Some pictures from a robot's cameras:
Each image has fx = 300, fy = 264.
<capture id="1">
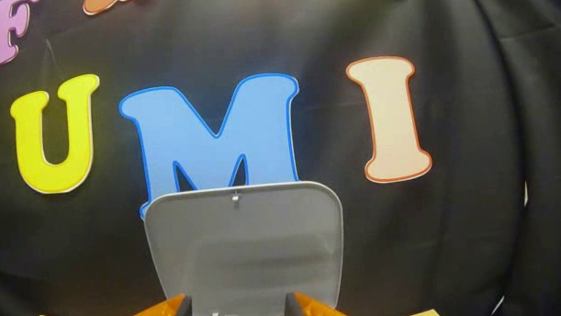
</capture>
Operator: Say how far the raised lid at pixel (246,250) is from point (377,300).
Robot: 19.4 inches.
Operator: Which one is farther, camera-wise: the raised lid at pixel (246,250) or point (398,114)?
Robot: Point (398,114).
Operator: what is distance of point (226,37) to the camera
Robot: 21.4 inches.
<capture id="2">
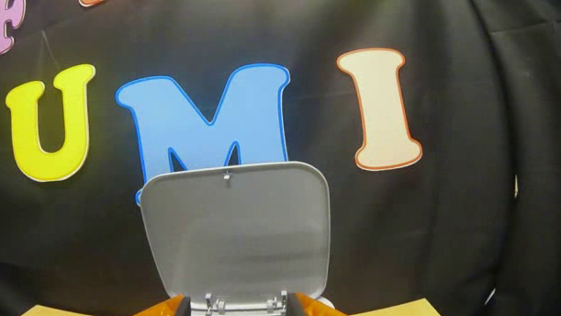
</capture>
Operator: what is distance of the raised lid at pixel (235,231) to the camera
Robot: 10.8 inches.
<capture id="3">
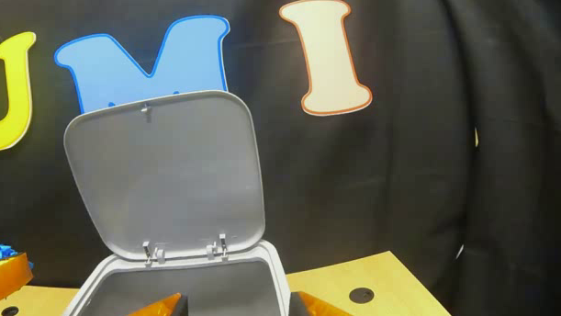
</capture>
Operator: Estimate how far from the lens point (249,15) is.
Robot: 20.5 inches.
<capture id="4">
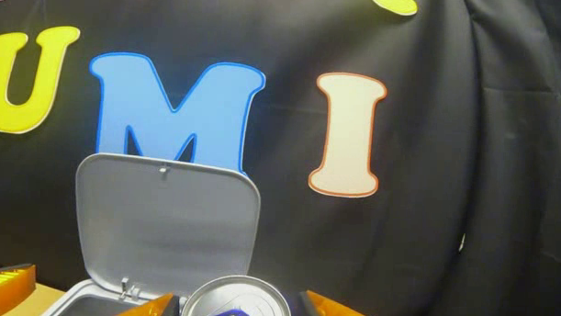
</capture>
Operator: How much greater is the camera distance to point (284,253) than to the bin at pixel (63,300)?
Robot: 15.6 inches.
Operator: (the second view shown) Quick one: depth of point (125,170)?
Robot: 20.9 inches.
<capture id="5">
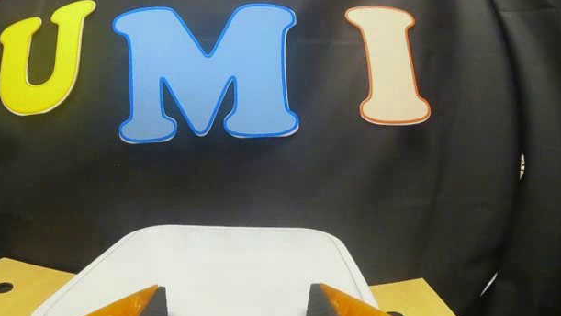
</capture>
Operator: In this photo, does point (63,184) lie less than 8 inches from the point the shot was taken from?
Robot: No.
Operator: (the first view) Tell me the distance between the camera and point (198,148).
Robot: 21.0 inches.
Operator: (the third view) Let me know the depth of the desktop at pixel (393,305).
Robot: 19.9 inches.
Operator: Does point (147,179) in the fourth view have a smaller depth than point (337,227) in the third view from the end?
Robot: Yes.
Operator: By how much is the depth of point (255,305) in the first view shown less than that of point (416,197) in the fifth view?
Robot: 11.7 inches.
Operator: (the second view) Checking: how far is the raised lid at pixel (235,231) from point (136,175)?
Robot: 14.1 inches.
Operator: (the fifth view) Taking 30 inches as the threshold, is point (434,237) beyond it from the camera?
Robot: No.
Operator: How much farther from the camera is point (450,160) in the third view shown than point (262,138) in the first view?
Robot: 5.2 inches.
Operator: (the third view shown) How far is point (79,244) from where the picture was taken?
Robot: 20.3 inches.
